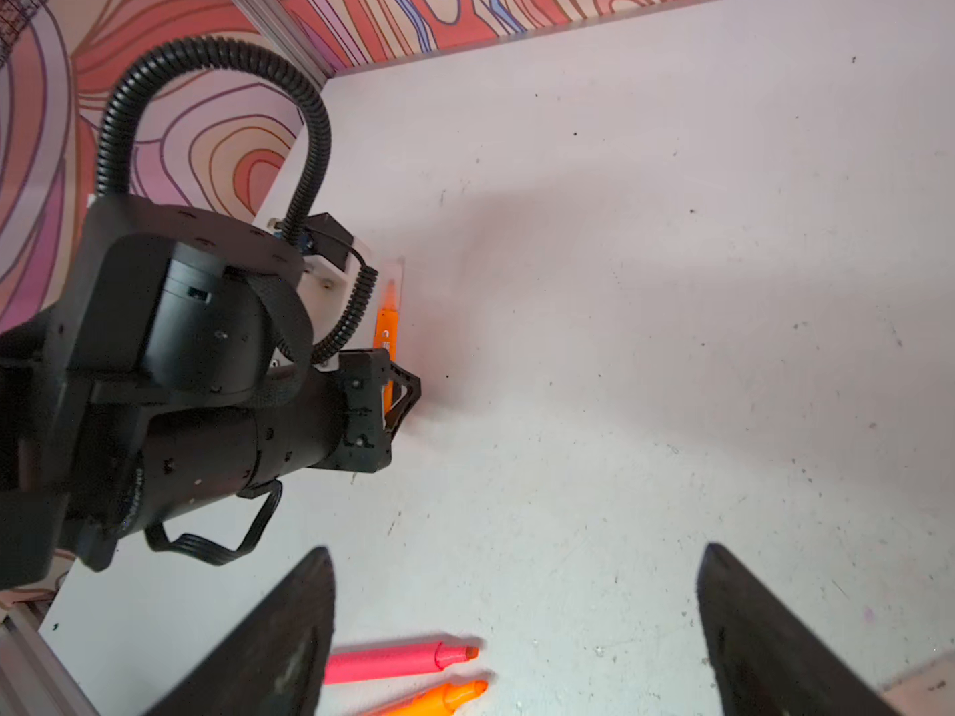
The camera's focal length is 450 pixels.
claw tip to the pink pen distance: 9.5 inches
